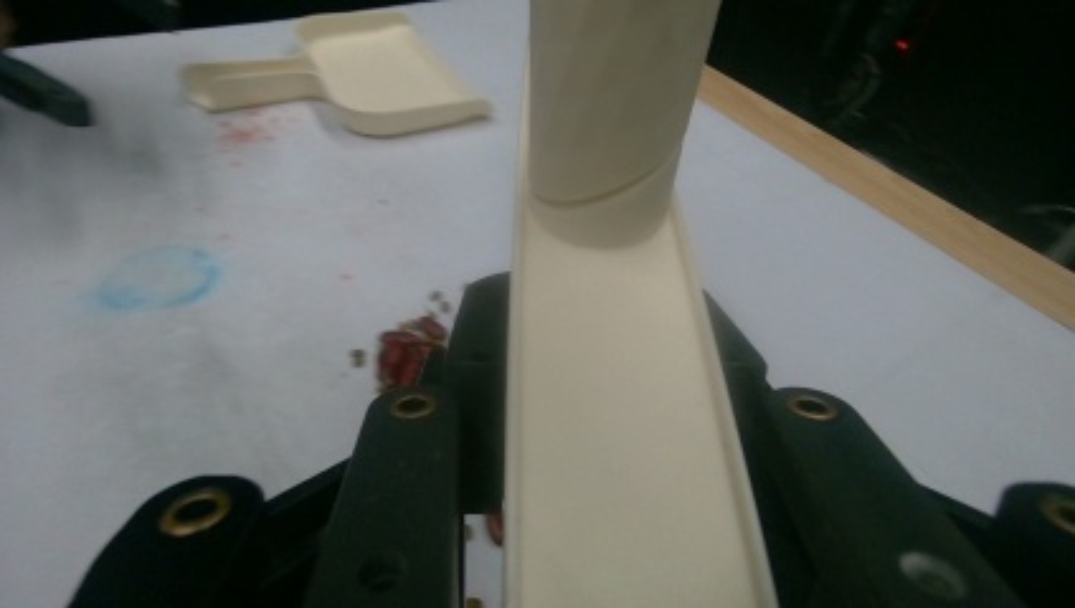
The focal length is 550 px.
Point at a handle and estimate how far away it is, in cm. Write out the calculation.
Position in the image: (229, 84)
Edge pixels: (187, 89), (318, 79)
Span in the image = sqrt((318 - 187)^2 + (89 - 79)^2) = 131 px
Actual span ≈ 8.7 cm
Distance = focal length * actual span / span in the image = 550 * 8.7 / 131 = 36.5 cm
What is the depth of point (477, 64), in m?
0.452
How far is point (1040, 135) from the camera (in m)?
1.319
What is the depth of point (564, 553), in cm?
6.3
